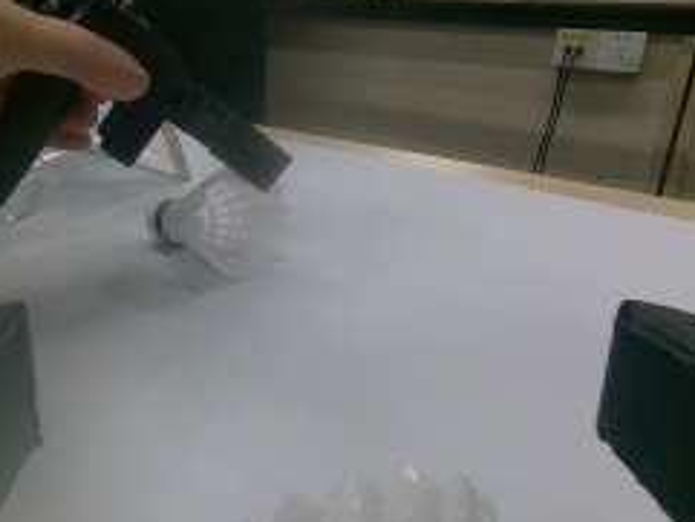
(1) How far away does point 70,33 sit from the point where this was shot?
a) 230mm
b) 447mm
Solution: a) 230mm
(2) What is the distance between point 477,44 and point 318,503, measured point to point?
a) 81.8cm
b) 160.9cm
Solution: b) 160.9cm
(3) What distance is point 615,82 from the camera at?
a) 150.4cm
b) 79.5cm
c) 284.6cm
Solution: a) 150.4cm
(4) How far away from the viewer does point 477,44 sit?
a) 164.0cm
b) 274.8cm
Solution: a) 164.0cm
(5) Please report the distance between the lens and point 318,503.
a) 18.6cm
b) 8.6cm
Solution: a) 18.6cm
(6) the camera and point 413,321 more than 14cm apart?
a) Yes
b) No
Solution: a) Yes
